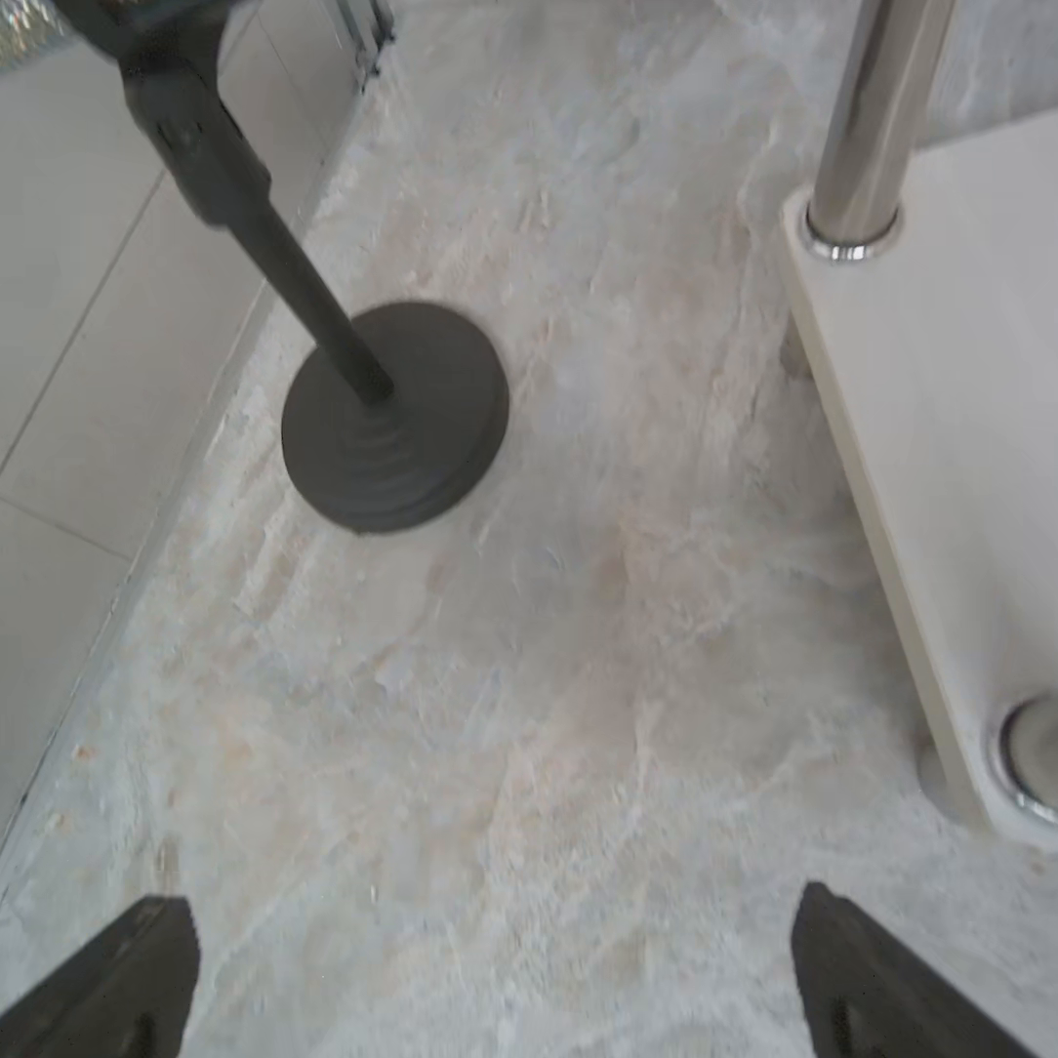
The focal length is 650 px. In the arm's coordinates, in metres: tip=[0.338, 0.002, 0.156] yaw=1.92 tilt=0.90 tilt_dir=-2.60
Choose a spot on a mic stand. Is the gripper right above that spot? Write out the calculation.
Mic stand: at (392, 421)
Spot straight below the gripper: (599, 872)
Gap right in the picture ~ -0.078 m
Gap up in the picture ~ 0.171 m
Picture right, in the arm's axes = (cos(yaw), sin(yaw)) = (cos(1.92), sin(1.92)) = (-0.342, 0.940)
Picture up, in the arm's axes = (-sin(yaw), cos(yaw)) = (-0.940, -0.342)
Move = gap right * picture right + gap up * picture up = -0.078 * (-0.342, 0.940) + 0.171 * (-0.940, -0.342) = (-0.134, -0.132) m
Target = tip + move = (0.338, 0.002) + (-0.134, -0.132) = (0.204, -0.130) m
Distance to move = sqrt((-0.134)**2 + (-0.132)**2) = 0.188 m
Lined up (within 0.02 m)? 0.188 >= 0.02, so no
